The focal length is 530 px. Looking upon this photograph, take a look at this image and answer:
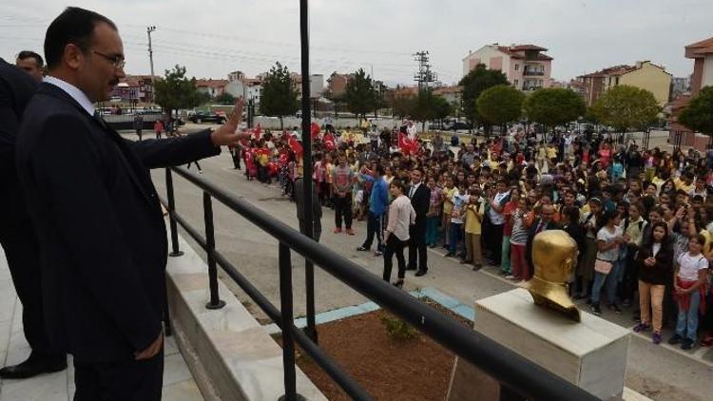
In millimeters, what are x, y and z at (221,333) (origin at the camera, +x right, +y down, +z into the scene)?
(-697, 687, 2738)

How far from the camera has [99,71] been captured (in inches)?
64.7

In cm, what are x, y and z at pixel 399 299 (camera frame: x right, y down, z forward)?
(10, 23, 122)

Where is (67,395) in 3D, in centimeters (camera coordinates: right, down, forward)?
(-149, 101, 273)

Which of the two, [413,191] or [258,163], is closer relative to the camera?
[413,191]

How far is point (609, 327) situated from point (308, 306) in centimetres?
209

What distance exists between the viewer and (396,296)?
1.23 metres

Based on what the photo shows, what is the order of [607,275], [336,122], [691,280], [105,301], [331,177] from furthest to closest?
[336,122]
[331,177]
[607,275]
[691,280]
[105,301]

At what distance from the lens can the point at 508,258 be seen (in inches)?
369

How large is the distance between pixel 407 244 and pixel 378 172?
222cm

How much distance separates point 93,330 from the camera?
1569 millimetres

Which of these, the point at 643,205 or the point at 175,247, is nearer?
the point at 175,247

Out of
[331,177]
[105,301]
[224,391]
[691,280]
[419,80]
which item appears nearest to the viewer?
[105,301]

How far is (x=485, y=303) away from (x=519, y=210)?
6.57 metres

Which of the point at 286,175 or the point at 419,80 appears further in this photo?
the point at 419,80

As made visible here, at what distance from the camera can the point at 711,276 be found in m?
6.66

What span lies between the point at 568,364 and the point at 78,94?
2.11m

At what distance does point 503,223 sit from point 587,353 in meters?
7.50

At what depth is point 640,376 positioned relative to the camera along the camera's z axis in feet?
19.4

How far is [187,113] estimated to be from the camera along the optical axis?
58.5 meters

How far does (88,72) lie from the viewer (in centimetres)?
163

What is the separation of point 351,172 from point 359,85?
139 ft

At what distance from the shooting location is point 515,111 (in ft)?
147
